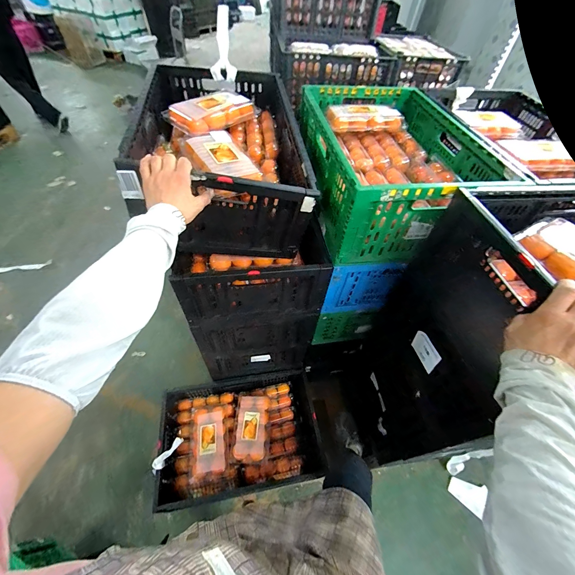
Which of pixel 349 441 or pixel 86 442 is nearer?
pixel 349 441

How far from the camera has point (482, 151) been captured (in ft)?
2.075

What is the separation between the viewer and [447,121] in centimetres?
74.8

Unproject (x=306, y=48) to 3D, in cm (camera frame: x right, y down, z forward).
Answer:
(7.6, -93.2, 105.4)

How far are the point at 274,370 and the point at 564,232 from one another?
915 mm

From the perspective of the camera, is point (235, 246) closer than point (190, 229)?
No

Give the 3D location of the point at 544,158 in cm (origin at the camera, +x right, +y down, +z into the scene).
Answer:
(67.4, -33.9, 70.8)

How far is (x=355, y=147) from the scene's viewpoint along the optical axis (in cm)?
81.6

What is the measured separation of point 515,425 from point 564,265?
356 mm

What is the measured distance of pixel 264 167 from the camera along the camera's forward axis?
2.367 ft

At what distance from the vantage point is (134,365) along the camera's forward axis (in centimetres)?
139.5

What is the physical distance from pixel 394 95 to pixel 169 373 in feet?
5.158

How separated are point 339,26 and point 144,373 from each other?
1859 millimetres

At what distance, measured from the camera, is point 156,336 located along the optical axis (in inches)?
57.11

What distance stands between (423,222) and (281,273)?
33.8 centimetres

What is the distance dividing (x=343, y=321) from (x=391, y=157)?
0.515 metres

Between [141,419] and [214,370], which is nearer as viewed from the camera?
[214,370]

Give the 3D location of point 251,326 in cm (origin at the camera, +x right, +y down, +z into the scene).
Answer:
(-11.1, 12.1, 82.8)

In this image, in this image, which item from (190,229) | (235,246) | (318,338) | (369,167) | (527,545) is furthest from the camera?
(318,338)

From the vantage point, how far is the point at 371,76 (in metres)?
1.043

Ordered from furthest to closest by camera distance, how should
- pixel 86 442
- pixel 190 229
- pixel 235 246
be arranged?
1. pixel 86 442
2. pixel 235 246
3. pixel 190 229

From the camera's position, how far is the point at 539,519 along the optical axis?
0.225m

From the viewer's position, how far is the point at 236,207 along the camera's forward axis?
1.889 ft
